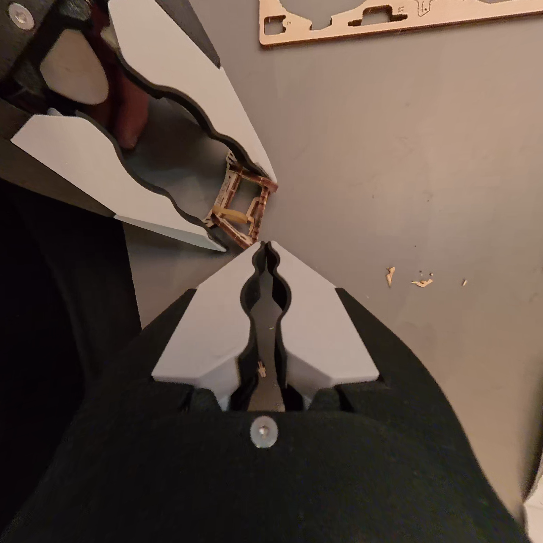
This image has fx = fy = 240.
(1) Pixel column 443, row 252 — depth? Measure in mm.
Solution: 148 mm
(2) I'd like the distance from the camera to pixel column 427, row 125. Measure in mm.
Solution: 144 mm
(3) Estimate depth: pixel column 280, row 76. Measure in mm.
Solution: 152 mm
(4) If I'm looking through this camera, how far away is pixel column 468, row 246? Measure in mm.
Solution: 147 mm
